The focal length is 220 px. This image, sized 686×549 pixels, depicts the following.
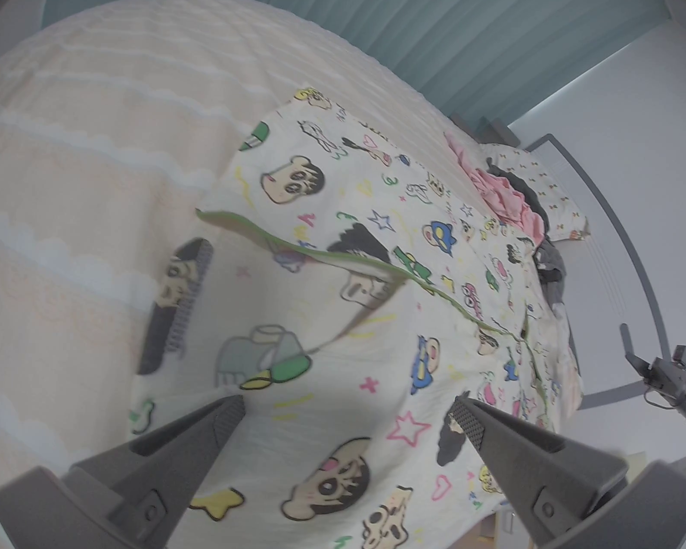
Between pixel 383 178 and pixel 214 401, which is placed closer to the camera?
pixel 214 401

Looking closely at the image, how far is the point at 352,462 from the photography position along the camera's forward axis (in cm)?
8.7

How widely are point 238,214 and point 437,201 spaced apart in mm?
265

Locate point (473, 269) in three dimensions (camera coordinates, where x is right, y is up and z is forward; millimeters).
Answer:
(167, 9, 262)

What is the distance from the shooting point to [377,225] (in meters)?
0.188

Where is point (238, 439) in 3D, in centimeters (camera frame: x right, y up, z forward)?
(-4.6, -7.1, 7.7)

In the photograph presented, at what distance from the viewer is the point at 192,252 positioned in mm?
100

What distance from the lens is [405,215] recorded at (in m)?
0.219

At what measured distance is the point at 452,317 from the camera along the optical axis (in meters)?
0.184

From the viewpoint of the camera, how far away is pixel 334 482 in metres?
0.078

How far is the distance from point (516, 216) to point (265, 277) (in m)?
0.671

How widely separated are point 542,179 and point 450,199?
1.129 meters

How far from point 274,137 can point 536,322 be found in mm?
545

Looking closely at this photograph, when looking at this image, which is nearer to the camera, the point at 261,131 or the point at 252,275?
the point at 252,275

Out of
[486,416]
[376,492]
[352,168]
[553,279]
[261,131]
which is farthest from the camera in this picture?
[553,279]

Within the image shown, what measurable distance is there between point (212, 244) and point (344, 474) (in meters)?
0.132

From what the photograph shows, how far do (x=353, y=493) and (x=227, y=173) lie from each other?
197 millimetres

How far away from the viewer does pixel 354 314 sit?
0.132 m

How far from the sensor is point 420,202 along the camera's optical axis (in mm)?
245

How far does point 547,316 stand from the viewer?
482 mm

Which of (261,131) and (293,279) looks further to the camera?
(261,131)

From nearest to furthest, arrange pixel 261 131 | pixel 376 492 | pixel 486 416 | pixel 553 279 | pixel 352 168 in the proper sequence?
1. pixel 486 416
2. pixel 376 492
3. pixel 261 131
4. pixel 352 168
5. pixel 553 279

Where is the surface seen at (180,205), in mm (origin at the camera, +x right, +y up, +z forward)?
(-90, 40, 106)
